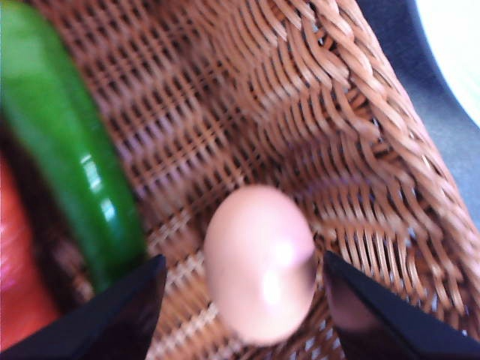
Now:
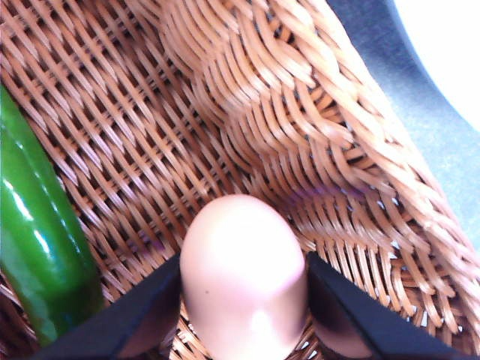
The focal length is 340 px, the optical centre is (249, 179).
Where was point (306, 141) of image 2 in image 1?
[337, 136]
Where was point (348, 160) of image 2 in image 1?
[375, 153]
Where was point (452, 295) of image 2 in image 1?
[461, 277]
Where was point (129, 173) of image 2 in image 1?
[177, 158]
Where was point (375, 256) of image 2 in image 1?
[392, 242]
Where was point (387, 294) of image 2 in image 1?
[401, 279]
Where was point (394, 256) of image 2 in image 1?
[410, 242]
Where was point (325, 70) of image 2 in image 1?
[361, 74]
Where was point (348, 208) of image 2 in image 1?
[370, 198]
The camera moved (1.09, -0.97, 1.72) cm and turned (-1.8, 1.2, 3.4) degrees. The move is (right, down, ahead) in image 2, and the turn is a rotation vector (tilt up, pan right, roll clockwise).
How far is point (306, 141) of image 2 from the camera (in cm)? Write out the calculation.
Match in image 1: (337, 136)
Lens distortion: small
With the camera's turn undone = (337, 136) rotated by (1.8, -1.2, -3.4) degrees = (327, 120)
Disparity in x = 327 - 306 = 21 px
Pixels from centre = 327 - 249 = 78 px
Depth = (focal length · move right - pixels from centre · move ahead) / disparity = (340 · 1.09 - 78 · 1.72) / 21 = (370.6 - 134.16) / 21 = 236.44 / 21 = 11.3 cm
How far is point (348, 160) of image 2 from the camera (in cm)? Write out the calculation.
Match in image 1: (375, 153)
Lens distortion: small
With the camera's turn undone = (375, 153) rotated by (1.8, -1.2, -3.4) degrees = (365, 135)
Disparity in y = 135 - 160 = -25 px
Pixels from centre = 135 - 179 = -44 px
Depth = (focal length · move down - pixels from centre · move ahead) / disparity = (340 · (-0.97) - (-44) · 1.72) / (-25) = (-329.8 - (-75.68)) / (-25) = -254.12 / (-25) = 10.2 cm
